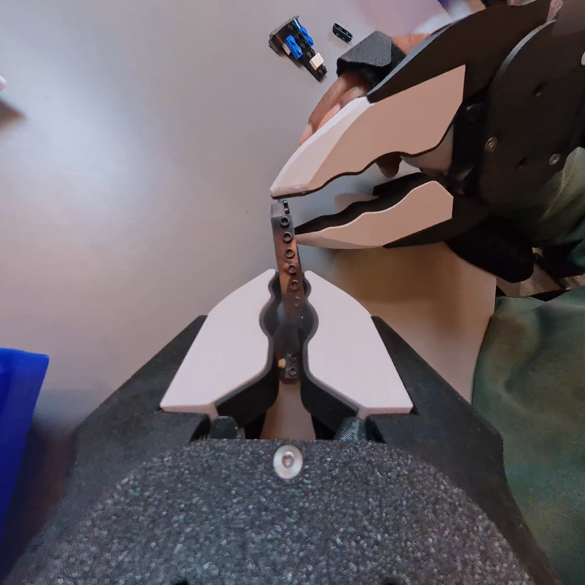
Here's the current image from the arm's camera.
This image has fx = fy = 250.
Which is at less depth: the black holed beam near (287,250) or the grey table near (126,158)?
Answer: black holed beam
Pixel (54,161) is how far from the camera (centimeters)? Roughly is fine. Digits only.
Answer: 13
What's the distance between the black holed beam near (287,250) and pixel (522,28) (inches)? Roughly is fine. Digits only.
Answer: 5
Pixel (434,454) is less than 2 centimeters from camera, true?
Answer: no
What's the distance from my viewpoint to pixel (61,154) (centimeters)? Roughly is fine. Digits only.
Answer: 13
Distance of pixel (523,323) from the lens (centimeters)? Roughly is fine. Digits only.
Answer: 26
